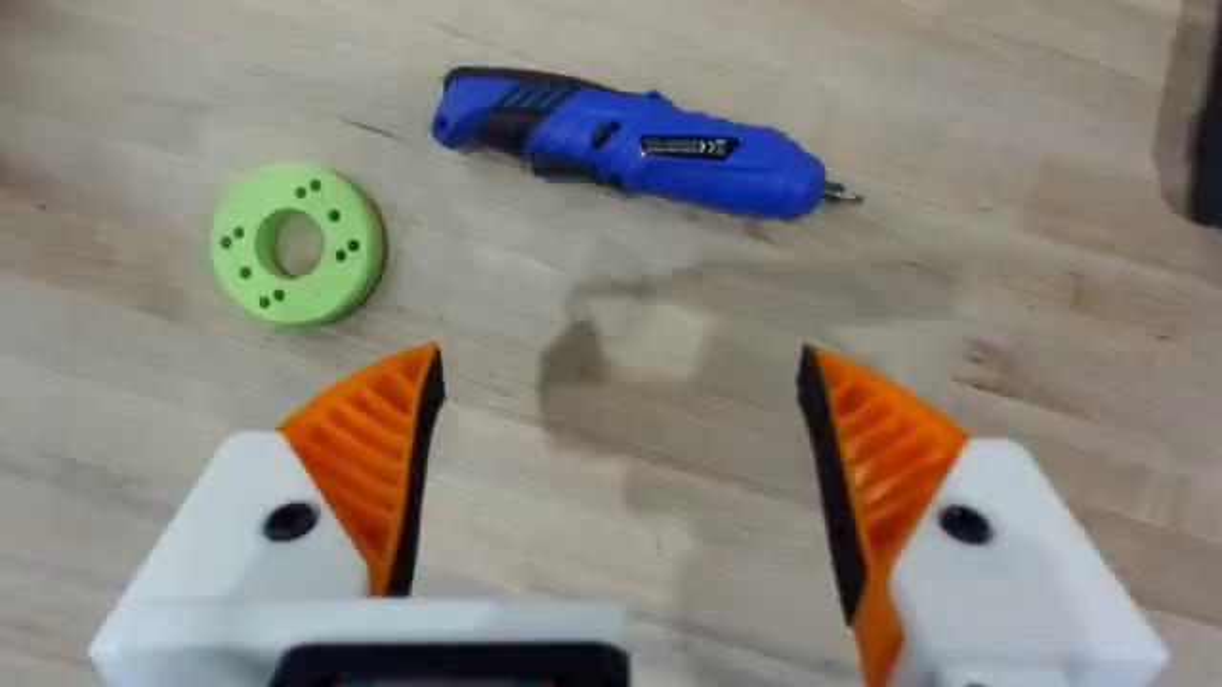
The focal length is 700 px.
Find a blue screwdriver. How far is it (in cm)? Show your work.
Location: (631, 142)
Edges: (440, 102), (828, 179)
Size in pixels = sqrt((828 - 440)^2 + (179 - 102)^2) = 396 px
Physical size ≈ 20.2 cm
Depth = focal length * physical size / size in pixels = 700 * 20.2 / 396 = 35.7 cm
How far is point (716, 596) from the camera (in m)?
0.401
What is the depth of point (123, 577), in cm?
40.6
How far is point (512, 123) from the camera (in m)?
0.356
